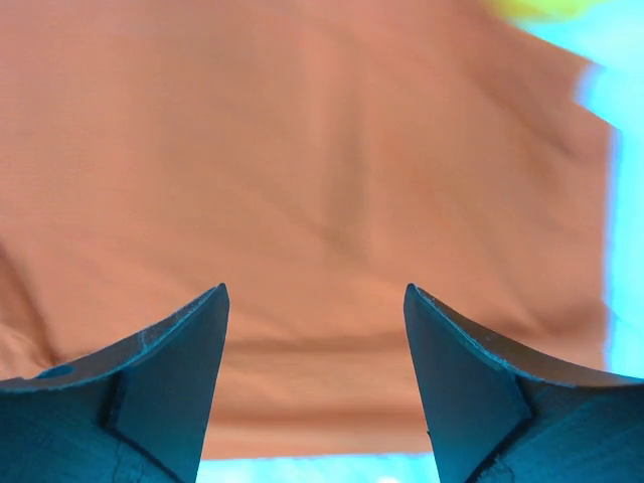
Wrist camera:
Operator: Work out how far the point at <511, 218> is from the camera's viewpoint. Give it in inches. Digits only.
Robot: 10
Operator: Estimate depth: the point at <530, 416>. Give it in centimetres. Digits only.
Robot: 6
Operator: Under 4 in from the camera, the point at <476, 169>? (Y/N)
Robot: N
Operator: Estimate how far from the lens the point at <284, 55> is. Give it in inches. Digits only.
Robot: 10
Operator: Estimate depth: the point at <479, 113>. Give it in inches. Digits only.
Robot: 10
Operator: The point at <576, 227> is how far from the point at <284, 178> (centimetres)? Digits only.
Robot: 20
